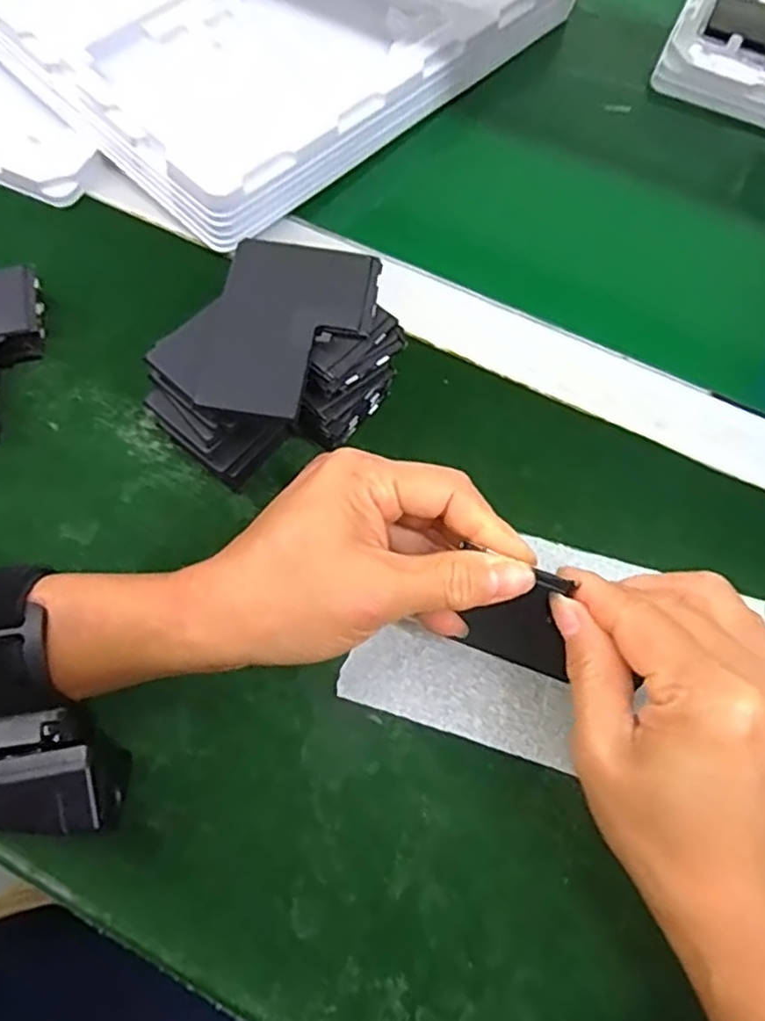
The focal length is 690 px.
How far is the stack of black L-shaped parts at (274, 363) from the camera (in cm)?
30.8
